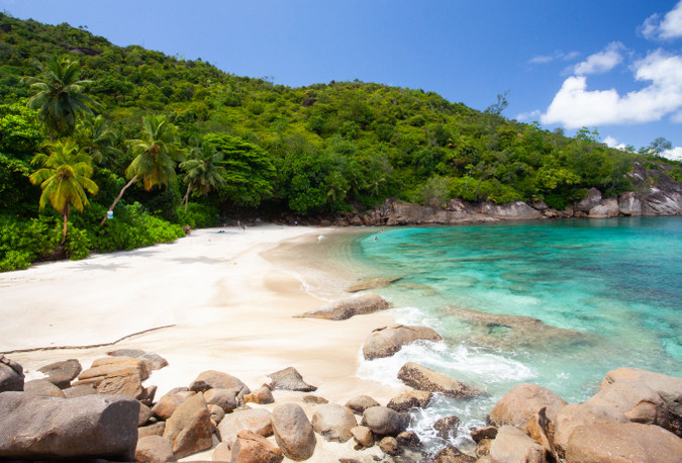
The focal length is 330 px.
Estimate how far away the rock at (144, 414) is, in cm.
491.0
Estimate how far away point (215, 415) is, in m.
5.16
